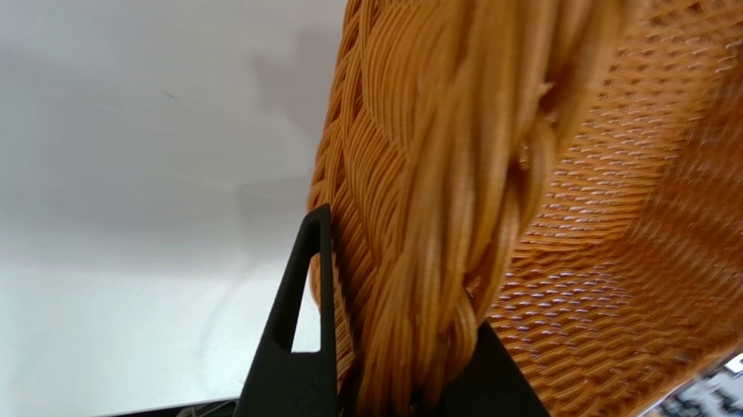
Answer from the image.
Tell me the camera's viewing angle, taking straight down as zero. ~50°
